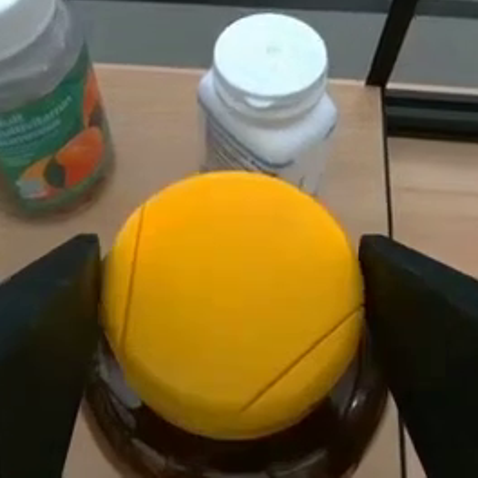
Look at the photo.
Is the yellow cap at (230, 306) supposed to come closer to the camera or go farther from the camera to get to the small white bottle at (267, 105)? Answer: farther
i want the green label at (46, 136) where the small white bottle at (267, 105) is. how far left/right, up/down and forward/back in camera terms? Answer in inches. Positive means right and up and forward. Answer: (3.1, 0.4, -0.9)
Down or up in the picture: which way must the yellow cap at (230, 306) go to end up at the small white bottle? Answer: up
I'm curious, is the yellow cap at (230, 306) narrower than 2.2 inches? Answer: yes
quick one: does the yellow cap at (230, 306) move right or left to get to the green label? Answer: left
